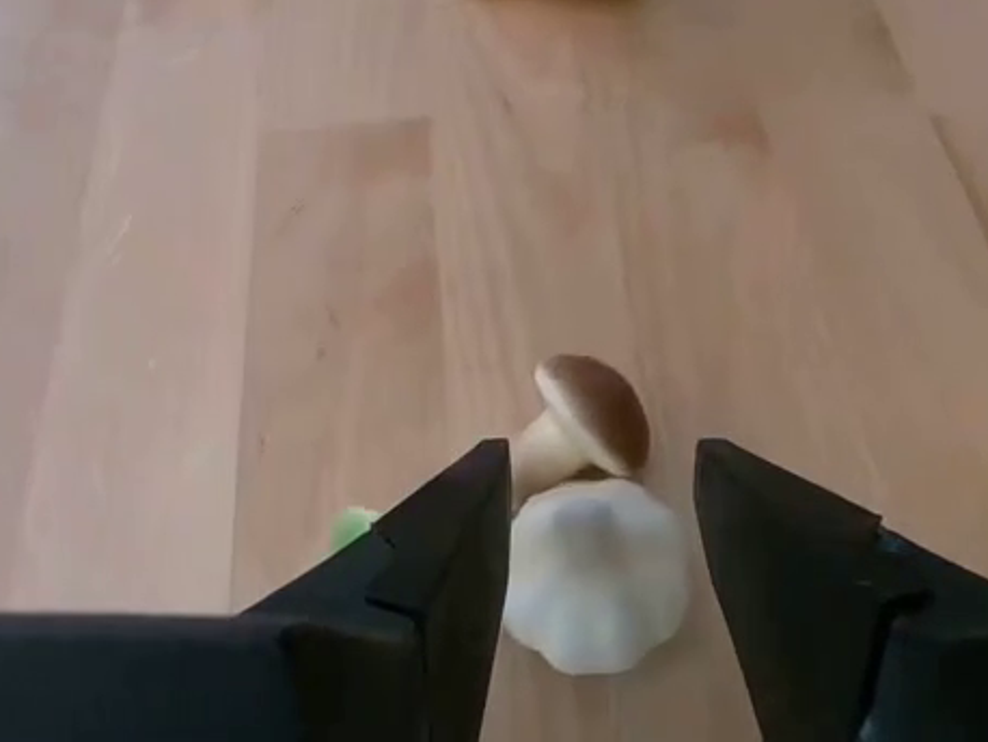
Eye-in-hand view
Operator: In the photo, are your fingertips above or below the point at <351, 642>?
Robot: above
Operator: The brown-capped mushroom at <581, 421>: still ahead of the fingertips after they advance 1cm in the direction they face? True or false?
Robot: true
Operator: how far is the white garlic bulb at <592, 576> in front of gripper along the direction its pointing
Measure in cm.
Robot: 1.0cm
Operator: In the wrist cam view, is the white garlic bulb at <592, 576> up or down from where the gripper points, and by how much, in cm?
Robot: down 2.5cm
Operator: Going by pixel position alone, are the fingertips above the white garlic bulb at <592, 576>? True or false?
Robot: true
